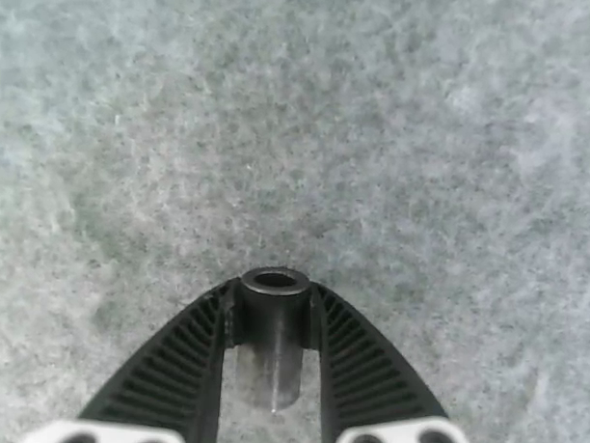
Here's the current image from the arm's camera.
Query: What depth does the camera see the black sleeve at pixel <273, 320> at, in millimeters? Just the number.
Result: 111
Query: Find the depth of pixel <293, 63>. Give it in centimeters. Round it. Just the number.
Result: 12
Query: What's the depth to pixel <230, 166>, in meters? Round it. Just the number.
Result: 0.13
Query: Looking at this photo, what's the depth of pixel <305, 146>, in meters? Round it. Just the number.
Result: 0.12
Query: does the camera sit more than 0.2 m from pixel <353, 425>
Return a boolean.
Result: False
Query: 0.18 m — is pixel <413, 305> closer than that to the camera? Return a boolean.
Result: True
